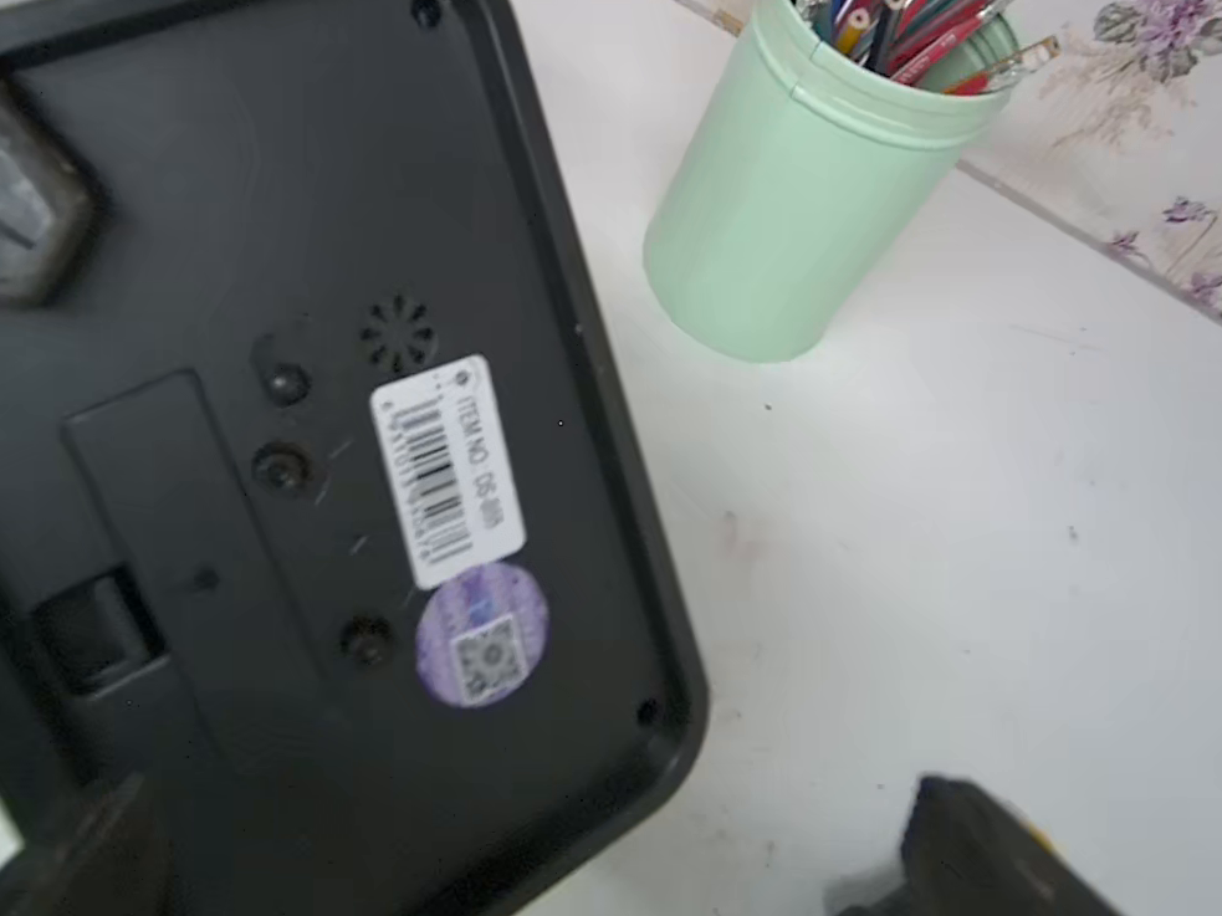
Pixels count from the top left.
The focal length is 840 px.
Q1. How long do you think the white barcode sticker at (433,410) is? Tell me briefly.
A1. Around 3.0 cm, longest side.

